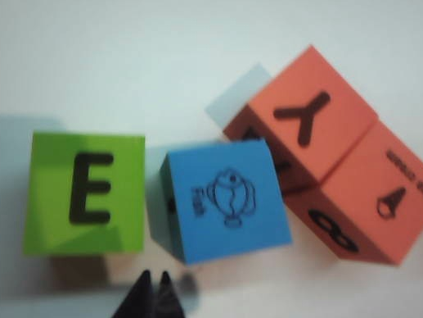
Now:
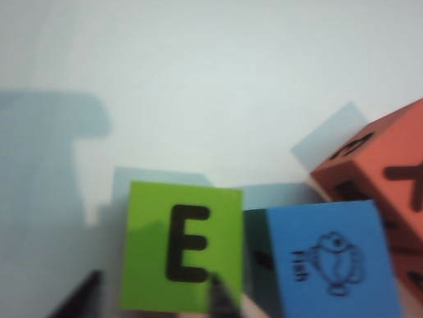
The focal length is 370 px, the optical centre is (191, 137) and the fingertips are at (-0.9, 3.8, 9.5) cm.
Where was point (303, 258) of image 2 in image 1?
[202, 195]
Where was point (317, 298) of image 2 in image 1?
[213, 231]
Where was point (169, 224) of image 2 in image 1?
[73, 171]
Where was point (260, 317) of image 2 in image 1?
[170, 262]
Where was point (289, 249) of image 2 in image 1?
[188, 187]
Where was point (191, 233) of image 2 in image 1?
[95, 179]
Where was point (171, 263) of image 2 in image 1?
[74, 208]
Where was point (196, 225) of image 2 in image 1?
[100, 172]
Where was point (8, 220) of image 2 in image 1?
out of view
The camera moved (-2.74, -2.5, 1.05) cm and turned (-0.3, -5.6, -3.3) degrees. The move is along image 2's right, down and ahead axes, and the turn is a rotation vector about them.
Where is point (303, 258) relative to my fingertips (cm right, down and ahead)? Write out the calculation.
Match in image 1: (202, 195)
Lens distortion: small
Without the rotation = (202, 195) rotated by (0.3, 5.6, 3.3) degrees = (235, 195)
Parallax in x = 235 - 303 = -68 px
Pixels from centre = 235 - 191 = 44 px
Depth = (focal length * move right - pixels from centre * move ahead) / parallax = (370 * (-2.74) - 44 * 1.05) / (-68) = (-1013.8 - 46.2) / (-68) = -1060 / (-68) = 15.6 cm
Right of the camera = (x - centre x) * depth / focal length = (303 - 191) * 15.6 / 370 = 4.7 cm
Down from the camera = (y - centre y) * depth / focal length = (258 - 137) * 15.6 / 370 = 5.1 cm
From the fingertips = (right, down, depth) - fingertips = (4.7, 5.1, 15.6) - (-0.9, 3.8, 9.5) = (5.6, 1.3, 6.1) cm
Between the fingers? no
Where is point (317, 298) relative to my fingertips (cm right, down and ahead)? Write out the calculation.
Match in image 1: (213, 231)
Lens distortion: small
Without the rotation = (213, 231) rotated by (0.3, 5.6, 3.3) degrees = (244, 232)
Parallax in x = 244 - 317 = -73 px
Pixels from centre = 244 - 191 = 53 px
Depth = (focal length * move right - pixels from centre * move ahead) / parallax = (370 * (-2.74) - 53 * 1.05) / (-73) = (-1013.8 - 55.65) / (-73) = -1069.45 / (-73) = 14.7 cm
Right of the camera = (x - centre x) * depth / focal length = (317 - 191) * 14.7 / 370 = 5.0 cm
Down from the camera = (y - centre y) * depth / focal length = (298 - 137) * 14.7 / 370 = 6.4 cm
From the fingertips = (right, down, depth) - fingertips = (5.0, 6.4, 14.7) - (-0.9, 3.8, 9.5) = (5.9, 2.6, 5.2) cm
Between the fingers? no
